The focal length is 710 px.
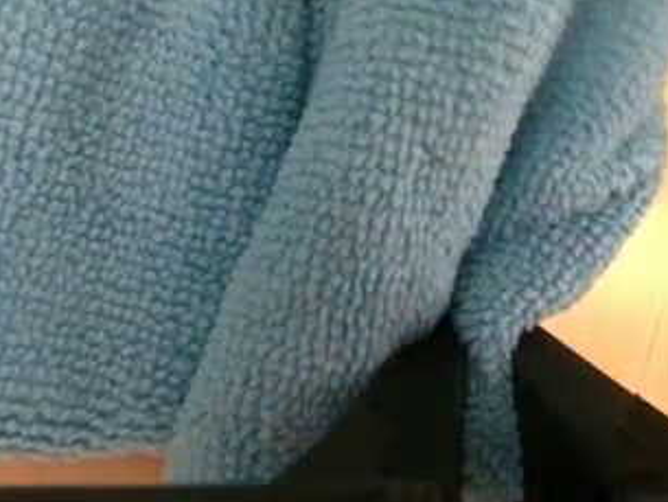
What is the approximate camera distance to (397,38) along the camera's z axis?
0.293 feet

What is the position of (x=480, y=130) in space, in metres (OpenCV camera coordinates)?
(0.019, -0.015, 0.089)

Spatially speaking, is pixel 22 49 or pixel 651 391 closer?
pixel 22 49

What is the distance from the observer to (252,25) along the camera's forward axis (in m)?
0.101

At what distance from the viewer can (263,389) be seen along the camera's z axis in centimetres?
9.1

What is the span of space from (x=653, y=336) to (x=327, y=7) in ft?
0.375

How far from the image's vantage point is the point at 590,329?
0.154m

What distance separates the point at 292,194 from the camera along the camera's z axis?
0.297 ft

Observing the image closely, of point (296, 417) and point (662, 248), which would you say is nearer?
point (296, 417)

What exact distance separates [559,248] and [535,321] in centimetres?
1.1

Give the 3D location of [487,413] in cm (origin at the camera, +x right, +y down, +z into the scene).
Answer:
(2.0, 2.1, 9.2)

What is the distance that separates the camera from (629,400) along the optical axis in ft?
0.238

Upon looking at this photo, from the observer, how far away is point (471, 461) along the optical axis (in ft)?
0.291

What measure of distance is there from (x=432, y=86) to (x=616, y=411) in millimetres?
44

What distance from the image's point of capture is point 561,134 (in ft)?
0.311

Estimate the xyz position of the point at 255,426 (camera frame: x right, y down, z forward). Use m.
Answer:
(-0.010, 0.022, 0.091)

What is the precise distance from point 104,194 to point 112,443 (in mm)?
35

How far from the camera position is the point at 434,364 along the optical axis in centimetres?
8.4

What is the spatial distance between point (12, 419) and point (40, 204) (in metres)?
0.028

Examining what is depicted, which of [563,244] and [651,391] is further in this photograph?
[651,391]

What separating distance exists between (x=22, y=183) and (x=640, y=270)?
0.127 meters
